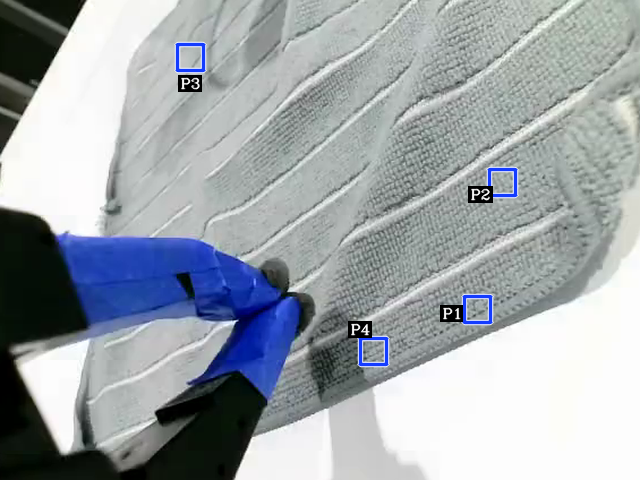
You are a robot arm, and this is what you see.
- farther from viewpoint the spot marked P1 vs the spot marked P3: spot marked P3
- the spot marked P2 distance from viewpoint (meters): 0.125
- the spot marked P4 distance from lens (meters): 0.139
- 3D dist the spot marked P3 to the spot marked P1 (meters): 0.260
